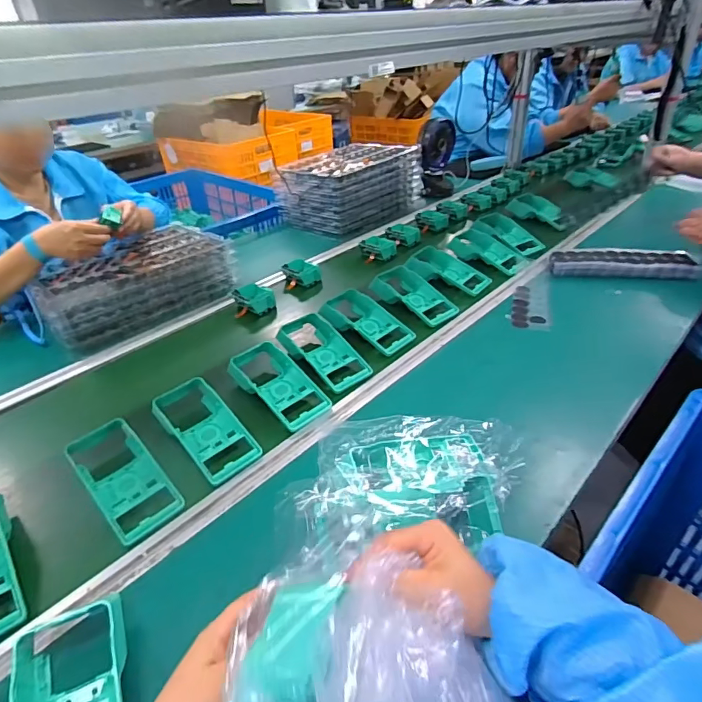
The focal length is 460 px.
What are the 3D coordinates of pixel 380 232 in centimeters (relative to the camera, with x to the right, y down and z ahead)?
(7.9, -32.0, 123.6)

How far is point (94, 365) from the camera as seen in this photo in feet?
2.775

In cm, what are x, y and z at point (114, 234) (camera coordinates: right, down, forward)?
(-49.2, -24.3, 94.4)

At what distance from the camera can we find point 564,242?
44.37 inches

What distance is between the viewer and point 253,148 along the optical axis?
218.2cm

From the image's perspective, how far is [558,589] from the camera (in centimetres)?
32.5

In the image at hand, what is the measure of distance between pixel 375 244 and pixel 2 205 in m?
0.825

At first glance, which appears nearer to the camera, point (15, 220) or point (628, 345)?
point (628, 345)

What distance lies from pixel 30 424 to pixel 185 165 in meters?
1.920

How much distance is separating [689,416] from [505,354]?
0.311m

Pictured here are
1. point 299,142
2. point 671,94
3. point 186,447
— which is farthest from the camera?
point 299,142

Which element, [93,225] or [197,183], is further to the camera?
[197,183]

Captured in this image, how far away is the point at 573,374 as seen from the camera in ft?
2.575

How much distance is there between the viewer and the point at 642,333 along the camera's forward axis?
81.8 centimetres

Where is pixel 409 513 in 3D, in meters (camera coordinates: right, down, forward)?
(0.059, 0.163, 0.467)

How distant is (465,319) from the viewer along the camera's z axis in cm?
88.5

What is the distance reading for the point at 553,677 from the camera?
0.314 meters

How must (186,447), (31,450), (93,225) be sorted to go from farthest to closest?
(93,225) → (31,450) → (186,447)

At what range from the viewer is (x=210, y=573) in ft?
1.762

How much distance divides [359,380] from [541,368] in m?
0.331

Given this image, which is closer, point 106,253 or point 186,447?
point 186,447

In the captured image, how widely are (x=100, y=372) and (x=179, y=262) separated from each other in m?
0.271

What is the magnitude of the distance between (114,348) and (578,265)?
0.964 meters
